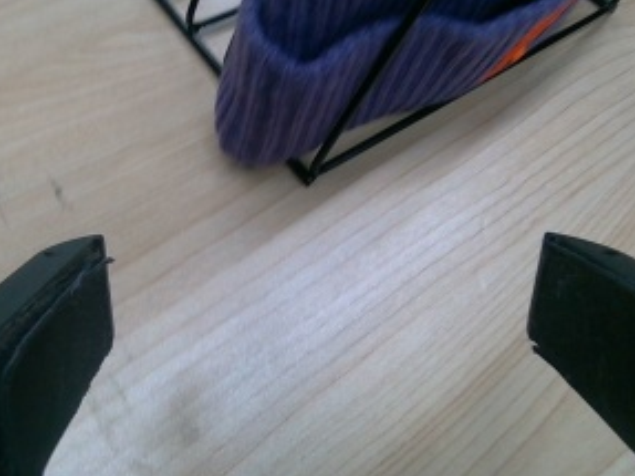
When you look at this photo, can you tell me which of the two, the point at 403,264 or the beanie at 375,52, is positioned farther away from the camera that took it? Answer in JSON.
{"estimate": "point at 403,264"}
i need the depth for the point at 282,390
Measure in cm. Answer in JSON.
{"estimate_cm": 15.1}
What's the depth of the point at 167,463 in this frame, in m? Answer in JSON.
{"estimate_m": 0.137}
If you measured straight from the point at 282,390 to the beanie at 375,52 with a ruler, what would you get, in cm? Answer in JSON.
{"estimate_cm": 10.8}
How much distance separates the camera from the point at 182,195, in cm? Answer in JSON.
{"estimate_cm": 17.6}
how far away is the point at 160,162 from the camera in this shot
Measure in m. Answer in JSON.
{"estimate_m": 0.182}
